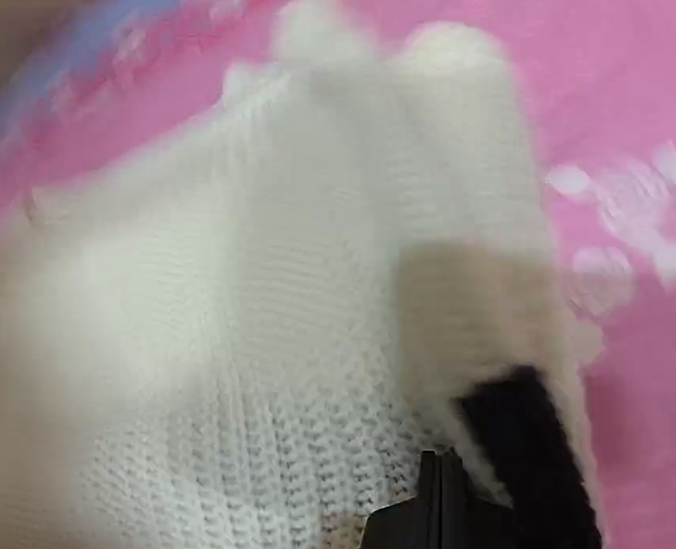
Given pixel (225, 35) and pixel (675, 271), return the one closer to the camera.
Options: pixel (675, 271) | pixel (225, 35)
pixel (675, 271)
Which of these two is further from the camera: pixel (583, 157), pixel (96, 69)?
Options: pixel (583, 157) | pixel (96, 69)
pixel (96, 69)
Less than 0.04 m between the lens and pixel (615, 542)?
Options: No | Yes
No
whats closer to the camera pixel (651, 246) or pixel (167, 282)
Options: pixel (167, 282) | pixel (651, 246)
pixel (651, 246)
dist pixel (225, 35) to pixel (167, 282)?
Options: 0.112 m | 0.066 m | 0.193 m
0.193 m
